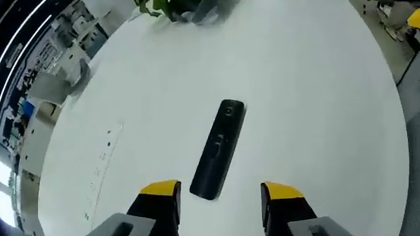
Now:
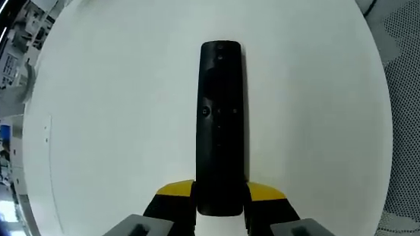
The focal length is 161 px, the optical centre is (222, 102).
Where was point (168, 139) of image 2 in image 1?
[287, 165]
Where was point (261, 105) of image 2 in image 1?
[343, 146]
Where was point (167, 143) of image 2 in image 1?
[286, 168]
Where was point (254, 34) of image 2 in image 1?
[338, 101]
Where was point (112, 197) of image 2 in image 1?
[212, 213]
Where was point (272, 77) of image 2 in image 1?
[348, 129]
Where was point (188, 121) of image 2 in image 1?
[302, 153]
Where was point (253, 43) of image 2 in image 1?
[338, 107]
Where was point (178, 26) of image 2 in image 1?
[288, 85]
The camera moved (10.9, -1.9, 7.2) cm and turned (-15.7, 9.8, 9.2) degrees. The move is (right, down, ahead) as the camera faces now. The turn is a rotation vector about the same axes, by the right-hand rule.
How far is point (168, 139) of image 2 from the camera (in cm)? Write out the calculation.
In image 1: (287, 165)
Lens distortion: too large to triangulate
Estimated depth ≈ 14.3 cm
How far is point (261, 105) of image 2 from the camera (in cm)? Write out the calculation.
In image 1: (343, 146)
Lens distortion: too large to triangulate
Estimated depth ≈ 13.6 cm
